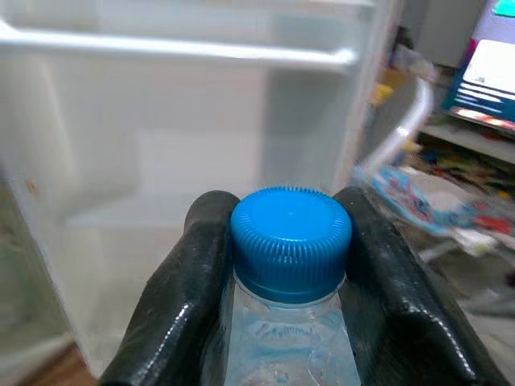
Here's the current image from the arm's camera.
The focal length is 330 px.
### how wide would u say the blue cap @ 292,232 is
2.5 cm

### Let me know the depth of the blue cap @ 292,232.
7.3 cm

